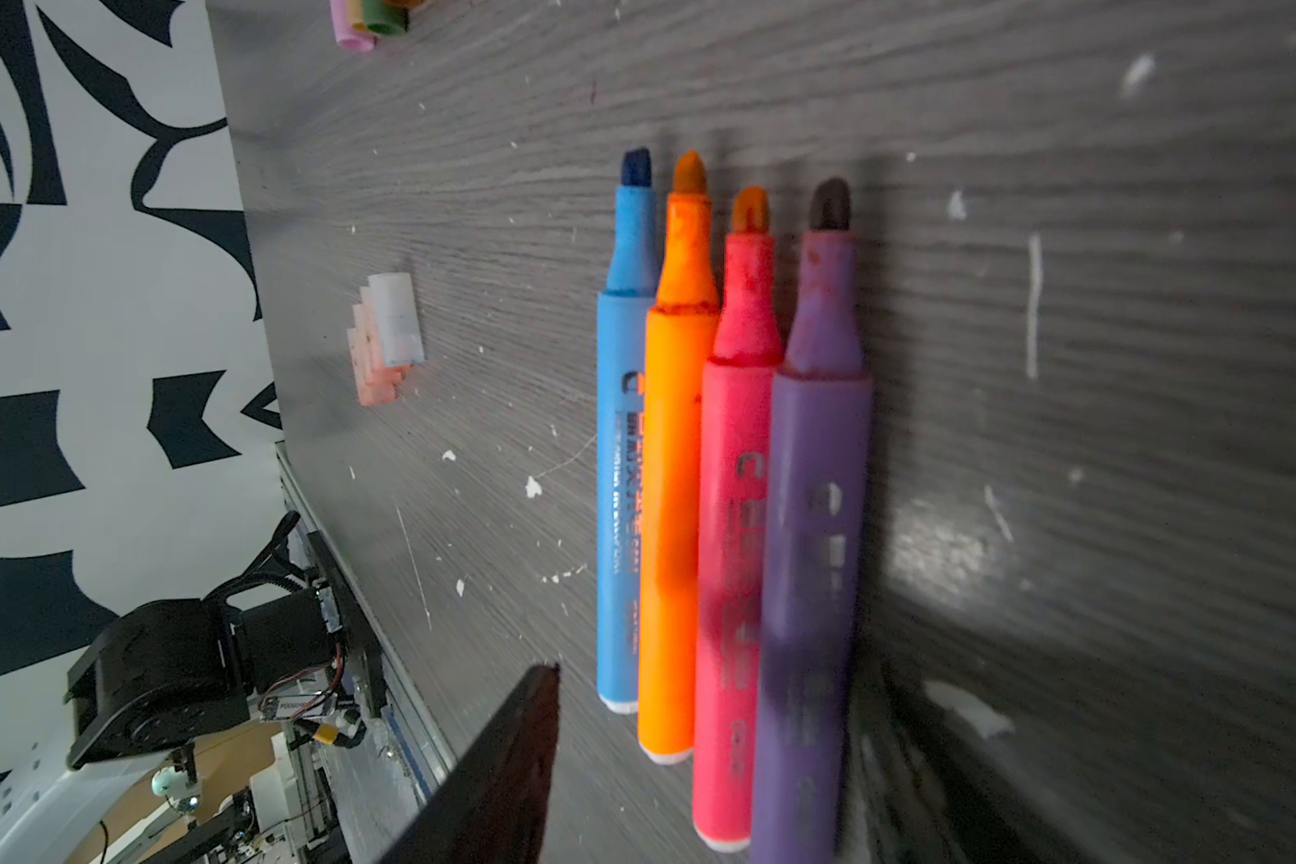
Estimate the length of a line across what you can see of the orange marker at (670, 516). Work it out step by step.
Actual size: about 12.1 cm
Edge pixels: (656, 762), (693, 152)
Size in the image = sqrt((693 - 656)^2 + (762 - 152)^2) = 611 px
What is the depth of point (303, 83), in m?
0.308
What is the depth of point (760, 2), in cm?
9.0
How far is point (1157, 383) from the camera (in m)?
0.061
